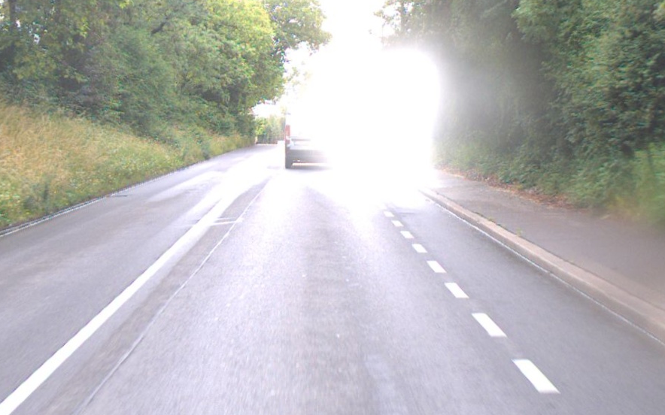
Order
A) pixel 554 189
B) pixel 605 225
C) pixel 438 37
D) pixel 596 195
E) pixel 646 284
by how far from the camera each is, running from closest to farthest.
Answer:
pixel 646 284 → pixel 605 225 → pixel 596 195 → pixel 554 189 → pixel 438 37

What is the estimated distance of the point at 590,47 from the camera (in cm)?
2043

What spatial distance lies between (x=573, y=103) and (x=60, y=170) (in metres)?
11.0

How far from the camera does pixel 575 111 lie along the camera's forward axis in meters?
21.3

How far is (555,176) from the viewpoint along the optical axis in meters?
22.9

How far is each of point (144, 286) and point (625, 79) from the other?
8.98 metres

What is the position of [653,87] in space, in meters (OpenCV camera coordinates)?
(4.66, -1.66, 17.59)

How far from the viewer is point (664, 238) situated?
48.8 ft

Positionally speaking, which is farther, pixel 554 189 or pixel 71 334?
pixel 554 189

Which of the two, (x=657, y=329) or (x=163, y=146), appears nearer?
(x=657, y=329)

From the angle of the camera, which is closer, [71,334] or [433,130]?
[71,334]

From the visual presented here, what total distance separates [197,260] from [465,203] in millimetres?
9724

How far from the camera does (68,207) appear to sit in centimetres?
2521

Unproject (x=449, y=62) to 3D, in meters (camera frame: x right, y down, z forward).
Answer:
(3.28, -3.87, 33.88)

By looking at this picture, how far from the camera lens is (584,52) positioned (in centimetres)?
2078

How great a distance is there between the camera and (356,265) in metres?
13.6

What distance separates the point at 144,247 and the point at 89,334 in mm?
6923

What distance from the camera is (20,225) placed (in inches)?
826

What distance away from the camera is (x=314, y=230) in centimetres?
1811

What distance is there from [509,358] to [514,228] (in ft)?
29.5

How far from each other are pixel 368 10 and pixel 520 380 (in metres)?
43.7

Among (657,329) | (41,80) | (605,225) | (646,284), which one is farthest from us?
(41,80)

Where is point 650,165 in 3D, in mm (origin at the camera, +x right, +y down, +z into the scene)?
(4483, -559, 17126)
